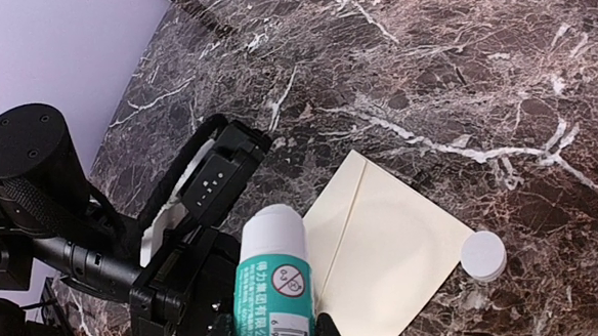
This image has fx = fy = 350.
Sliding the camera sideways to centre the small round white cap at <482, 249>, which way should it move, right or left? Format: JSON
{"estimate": "right"}
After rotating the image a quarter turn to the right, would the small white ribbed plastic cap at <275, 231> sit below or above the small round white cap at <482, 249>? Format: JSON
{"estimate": "above"}
